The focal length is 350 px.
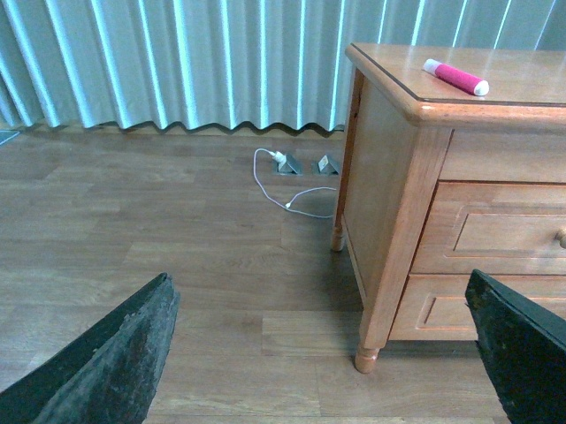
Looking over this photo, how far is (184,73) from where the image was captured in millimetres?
1487

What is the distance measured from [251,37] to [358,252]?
1140 millimetres

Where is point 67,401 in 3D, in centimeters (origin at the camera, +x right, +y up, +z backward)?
(-3.8, -3.3, -6.2)

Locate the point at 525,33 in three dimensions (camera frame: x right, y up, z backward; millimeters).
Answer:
(957, 726, -1378)

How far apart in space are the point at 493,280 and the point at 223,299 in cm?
76.6

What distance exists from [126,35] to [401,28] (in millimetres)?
1120

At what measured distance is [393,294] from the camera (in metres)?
0.525

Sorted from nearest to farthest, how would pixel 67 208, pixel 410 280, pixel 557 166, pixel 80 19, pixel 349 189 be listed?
pixel 557 166 < pixel 410 280 < pixel 349 189 < pixel 67 208 < pixel 80 19

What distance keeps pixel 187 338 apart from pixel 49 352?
0.267 metres

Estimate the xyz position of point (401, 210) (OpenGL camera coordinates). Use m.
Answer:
(0.148, 0.008, -0.438)

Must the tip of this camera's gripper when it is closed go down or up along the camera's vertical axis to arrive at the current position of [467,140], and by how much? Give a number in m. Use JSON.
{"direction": "up", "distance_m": 0.102}

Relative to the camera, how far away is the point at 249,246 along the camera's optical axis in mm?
980

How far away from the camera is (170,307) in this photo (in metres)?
0.099

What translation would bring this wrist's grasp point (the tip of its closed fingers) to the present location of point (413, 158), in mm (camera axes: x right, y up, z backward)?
(137, 85, -294)

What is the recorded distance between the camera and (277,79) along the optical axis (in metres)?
1.561

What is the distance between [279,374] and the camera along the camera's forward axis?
0.661 metres

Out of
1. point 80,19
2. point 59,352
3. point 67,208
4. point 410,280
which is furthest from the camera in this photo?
point 80,19

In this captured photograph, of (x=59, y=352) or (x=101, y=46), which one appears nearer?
(x=59, y=352)

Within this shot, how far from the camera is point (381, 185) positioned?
1.703 feet

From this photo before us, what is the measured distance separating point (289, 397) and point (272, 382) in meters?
0.042

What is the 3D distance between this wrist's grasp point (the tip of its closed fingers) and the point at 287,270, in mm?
809

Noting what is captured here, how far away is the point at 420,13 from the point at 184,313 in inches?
55.62

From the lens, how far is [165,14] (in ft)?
4.504

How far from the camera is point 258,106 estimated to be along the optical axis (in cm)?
160.5

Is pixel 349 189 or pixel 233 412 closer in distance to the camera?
pixel 233 412

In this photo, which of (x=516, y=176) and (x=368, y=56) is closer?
(x=516, y=176)

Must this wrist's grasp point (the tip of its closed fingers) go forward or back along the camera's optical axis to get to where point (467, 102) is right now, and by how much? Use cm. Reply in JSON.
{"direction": "forward", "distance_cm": 25.6}
